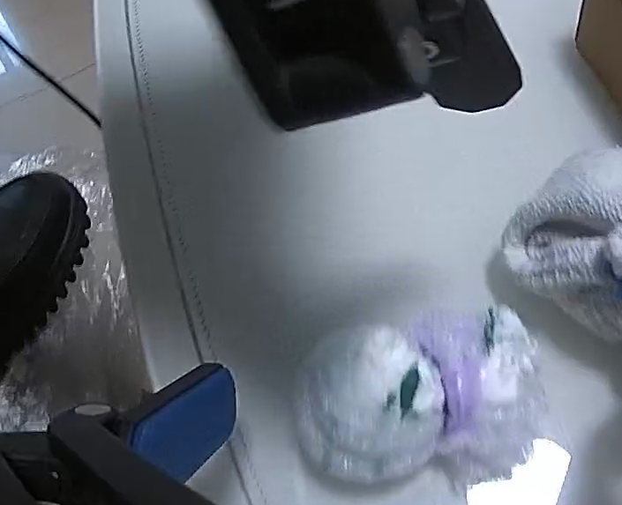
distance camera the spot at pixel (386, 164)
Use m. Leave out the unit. 0.18
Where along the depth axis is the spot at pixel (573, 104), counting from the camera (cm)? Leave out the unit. 17
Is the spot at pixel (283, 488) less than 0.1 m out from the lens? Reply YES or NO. NO
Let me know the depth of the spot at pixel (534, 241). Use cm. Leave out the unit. 14
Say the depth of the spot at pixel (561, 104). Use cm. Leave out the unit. 17
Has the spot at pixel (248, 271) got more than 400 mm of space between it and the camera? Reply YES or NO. NO
